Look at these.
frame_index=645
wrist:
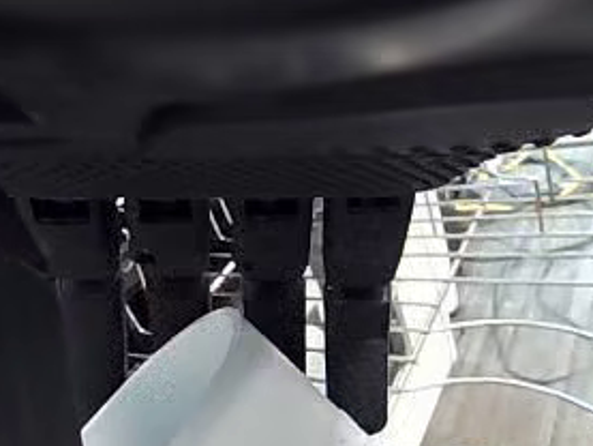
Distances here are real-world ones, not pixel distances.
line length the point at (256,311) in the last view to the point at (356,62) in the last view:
10.3 cm.
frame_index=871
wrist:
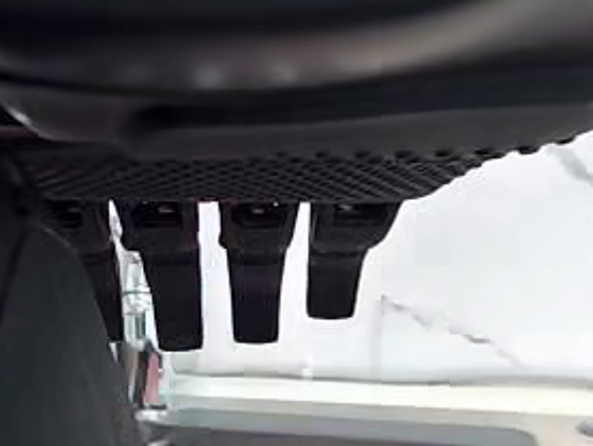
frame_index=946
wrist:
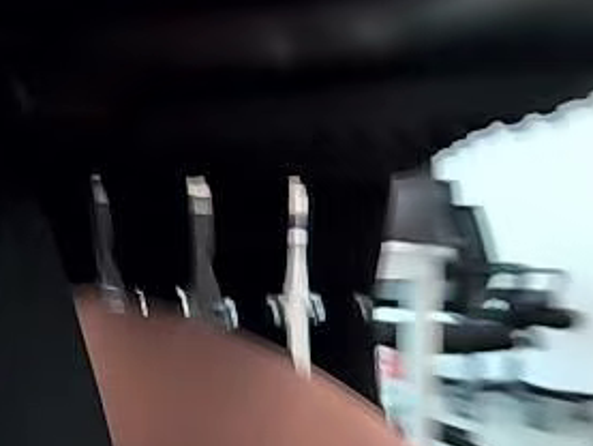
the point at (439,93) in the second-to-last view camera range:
6.4 cm.
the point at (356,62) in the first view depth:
5.9 cm.
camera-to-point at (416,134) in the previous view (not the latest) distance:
6.9 cm.
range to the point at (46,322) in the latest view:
6.0 cm.
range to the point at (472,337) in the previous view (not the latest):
49.2 cm.
